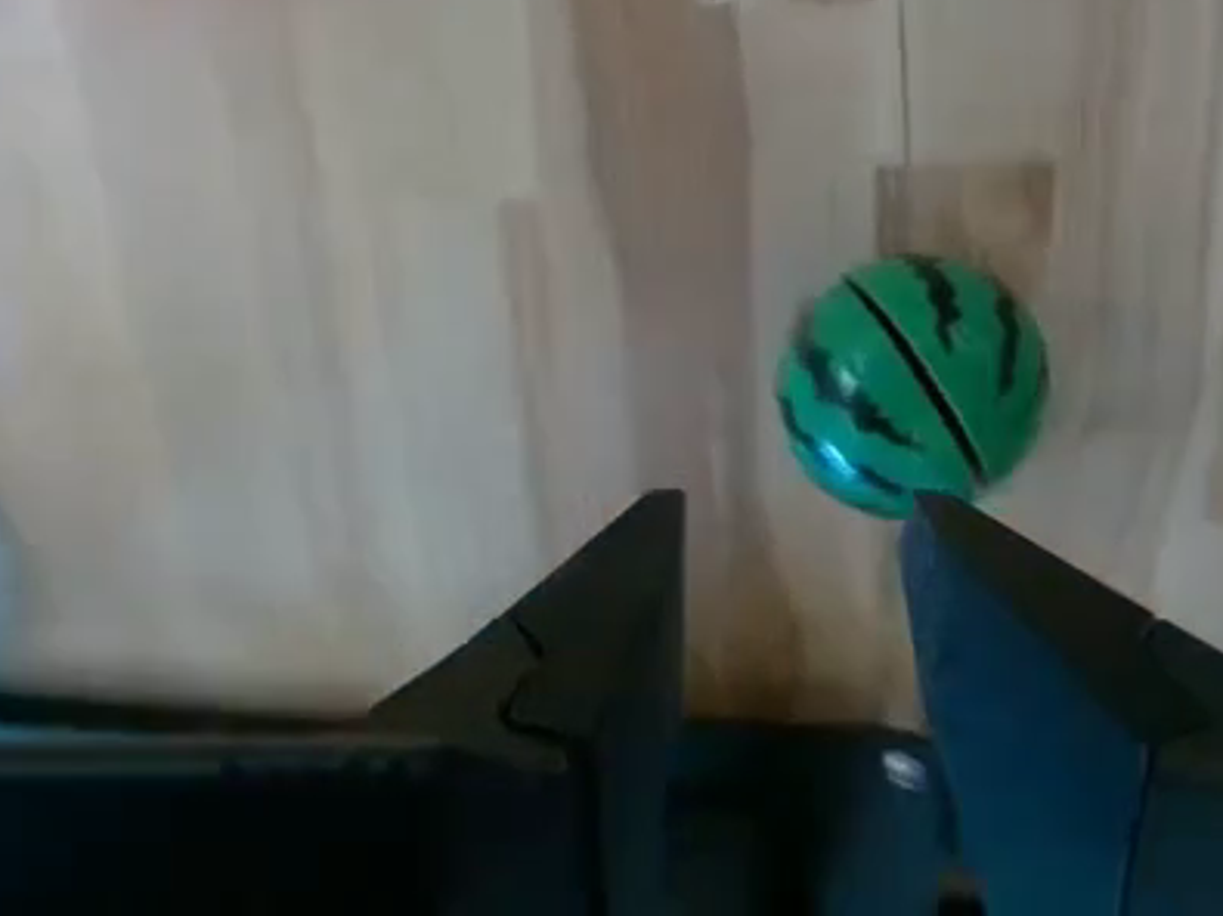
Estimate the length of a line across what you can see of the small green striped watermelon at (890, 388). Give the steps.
Physical size: about 6.0 cm
Edges: (781, 417), (1045, 349)
Apparent size = sqrt((1045 - 781)^2 + (417 - 349)^2) = 273 px
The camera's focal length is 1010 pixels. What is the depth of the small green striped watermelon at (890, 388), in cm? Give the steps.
Depth = focal length * physical size / apparent size = 1010 * 6.0 / 273 = 22.2 cm
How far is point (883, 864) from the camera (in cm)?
28.8
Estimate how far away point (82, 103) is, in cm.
27.8
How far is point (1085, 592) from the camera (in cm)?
8.0
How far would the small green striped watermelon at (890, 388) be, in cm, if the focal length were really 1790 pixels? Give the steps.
Depth = focal length * physical size / apparent size = 1790 * 6.0 / 273 = 39.3 cm
